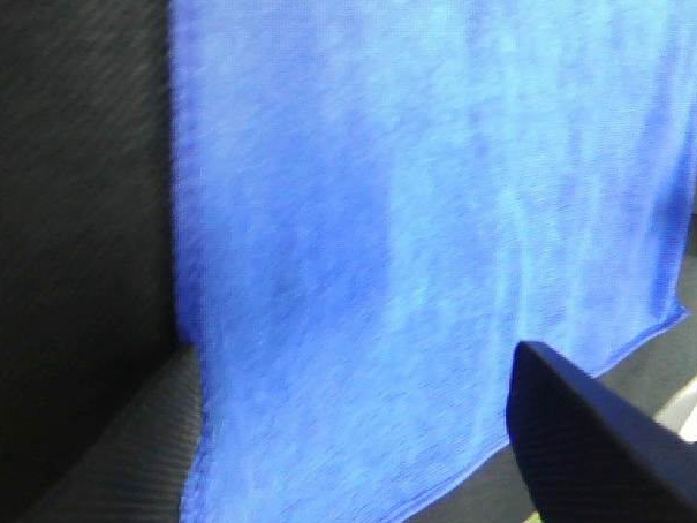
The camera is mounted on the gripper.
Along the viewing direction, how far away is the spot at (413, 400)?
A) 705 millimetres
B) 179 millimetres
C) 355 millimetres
B)
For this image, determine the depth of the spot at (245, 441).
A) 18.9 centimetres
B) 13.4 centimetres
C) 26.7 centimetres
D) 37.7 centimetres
B)
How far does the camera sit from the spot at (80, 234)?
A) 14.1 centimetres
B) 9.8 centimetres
B)
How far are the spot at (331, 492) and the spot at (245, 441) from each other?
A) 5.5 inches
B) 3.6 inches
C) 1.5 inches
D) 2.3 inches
C)
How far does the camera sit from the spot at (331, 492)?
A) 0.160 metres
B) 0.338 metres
A)
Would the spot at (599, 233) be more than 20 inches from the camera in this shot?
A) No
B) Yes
A)
